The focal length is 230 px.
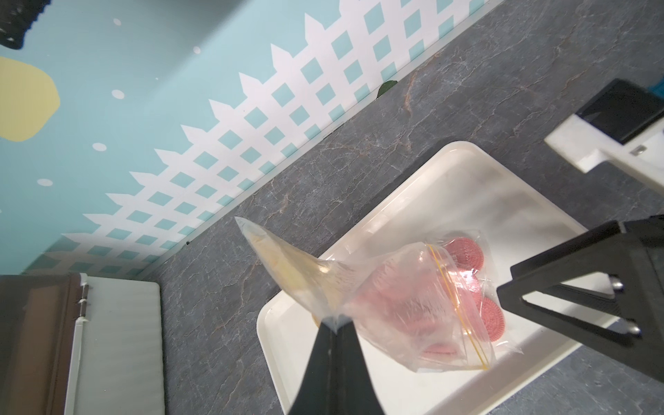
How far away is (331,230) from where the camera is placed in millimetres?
372

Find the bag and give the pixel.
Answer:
(388, 299)

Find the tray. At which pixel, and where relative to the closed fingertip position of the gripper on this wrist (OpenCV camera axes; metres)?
(464, 151), offset (0.174, -0.114, 0.219)

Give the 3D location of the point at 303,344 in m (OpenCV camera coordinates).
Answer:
(-0.045, 0.190, 0.329)

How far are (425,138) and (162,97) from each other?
1.259 feet

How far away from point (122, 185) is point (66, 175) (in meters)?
0.063

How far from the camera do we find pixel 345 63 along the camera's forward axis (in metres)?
0.394

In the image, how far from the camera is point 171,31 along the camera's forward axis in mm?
277

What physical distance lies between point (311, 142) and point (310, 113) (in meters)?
0.057

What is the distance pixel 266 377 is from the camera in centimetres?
34.0

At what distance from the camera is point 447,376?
254 millimetres

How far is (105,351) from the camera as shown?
0.355 metres

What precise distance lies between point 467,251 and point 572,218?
117 mm

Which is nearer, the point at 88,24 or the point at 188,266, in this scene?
the point at 88,24

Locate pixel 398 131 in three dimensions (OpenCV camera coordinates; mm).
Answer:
(103, -108, 380)

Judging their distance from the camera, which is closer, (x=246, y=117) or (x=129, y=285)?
(x=246, y=117)

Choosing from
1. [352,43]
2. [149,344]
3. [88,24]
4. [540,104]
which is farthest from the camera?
[149,344]

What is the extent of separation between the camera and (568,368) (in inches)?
8.84

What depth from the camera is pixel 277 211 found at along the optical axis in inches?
16.88
